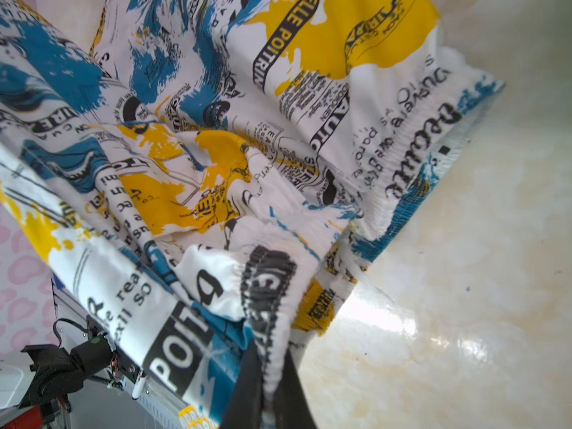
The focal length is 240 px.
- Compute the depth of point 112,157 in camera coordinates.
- Its depth is about 13.6 centimeters.
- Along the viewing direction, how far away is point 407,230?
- Point 407,230 sits about 21.2 centimeters away.
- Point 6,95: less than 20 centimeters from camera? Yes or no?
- yes
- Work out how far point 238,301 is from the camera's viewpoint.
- I'd say 8.6 centimeters.
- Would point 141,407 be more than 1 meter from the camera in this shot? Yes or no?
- no
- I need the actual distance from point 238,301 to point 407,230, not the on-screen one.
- They're about 17.3 centimeters apart.
